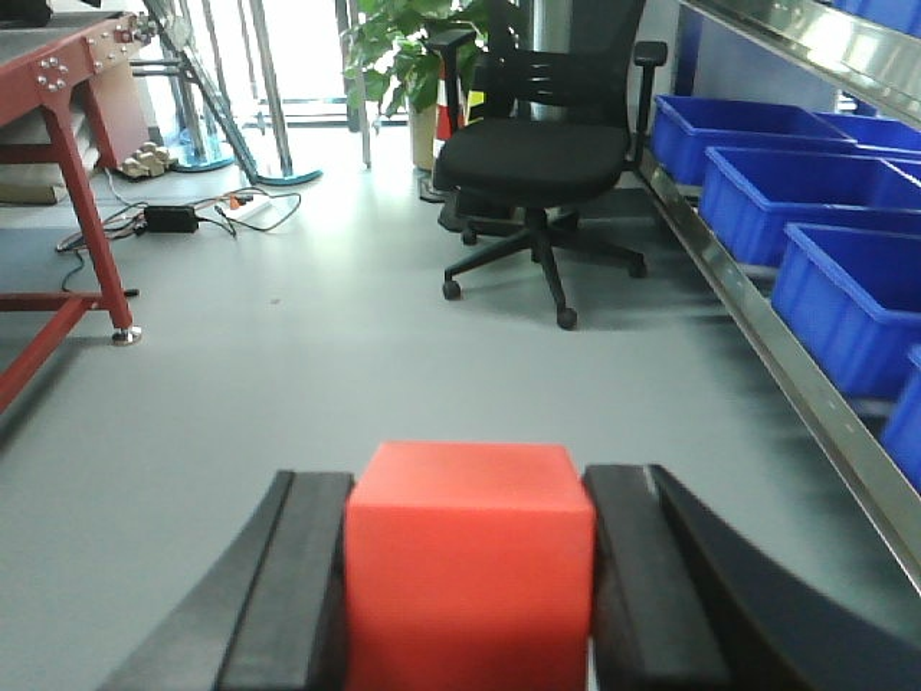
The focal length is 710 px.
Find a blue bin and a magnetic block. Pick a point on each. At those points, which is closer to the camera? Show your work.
Blue bin: at (845, 294), depth ≈ 121.6 cm
Magnetic block: at (471, 536), depth ≈ 9.0 cm
Compare the depths: 9.0 < 121.6
Closer to the camera: magnetic block
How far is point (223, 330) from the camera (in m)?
2.07
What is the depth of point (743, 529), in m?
1.39
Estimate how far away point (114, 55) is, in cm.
195.3
